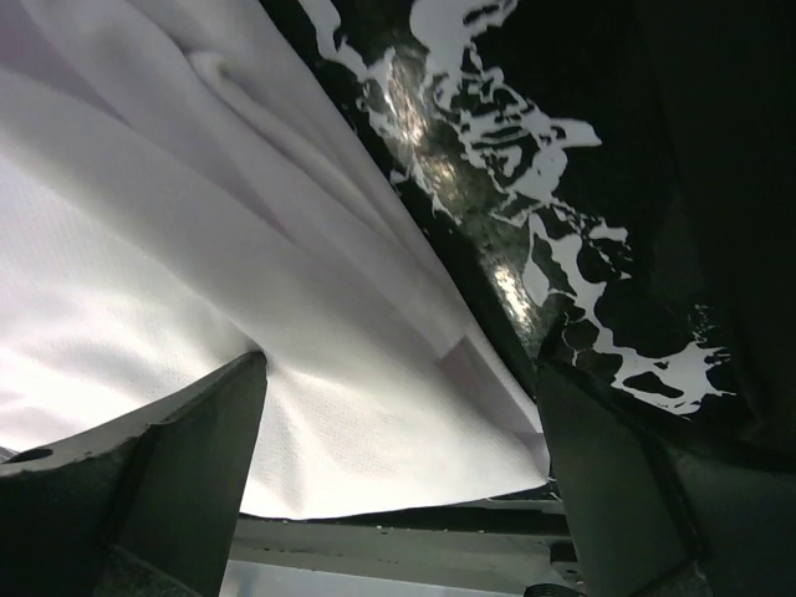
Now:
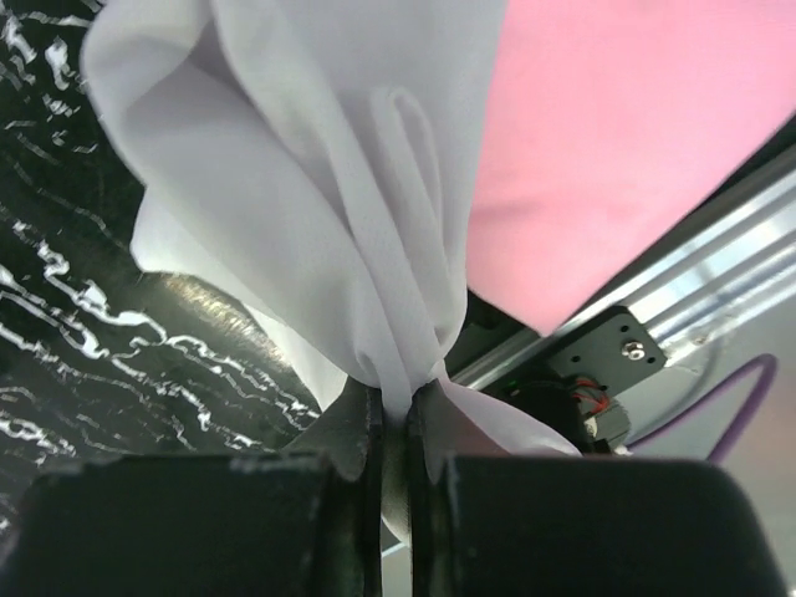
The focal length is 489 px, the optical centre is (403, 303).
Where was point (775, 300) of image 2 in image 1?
out of view
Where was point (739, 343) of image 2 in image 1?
out of view
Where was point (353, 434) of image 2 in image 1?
on the gripper
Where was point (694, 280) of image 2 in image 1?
out of view
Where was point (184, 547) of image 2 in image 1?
on the gripper
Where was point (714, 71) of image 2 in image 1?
out of view
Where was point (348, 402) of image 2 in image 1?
on the gripper
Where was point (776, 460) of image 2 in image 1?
out of view
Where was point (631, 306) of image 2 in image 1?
out of view
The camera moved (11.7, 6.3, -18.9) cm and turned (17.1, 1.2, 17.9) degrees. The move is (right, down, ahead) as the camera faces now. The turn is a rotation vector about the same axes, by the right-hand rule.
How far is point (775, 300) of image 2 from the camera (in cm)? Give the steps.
Same point in image 1: out of view, so can't triangulate
Depth ≈ 33.9 cm
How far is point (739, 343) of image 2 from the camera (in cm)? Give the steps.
Same point in image 1: out of view, so can't triangulate
Depth ≈ 36.1 cm
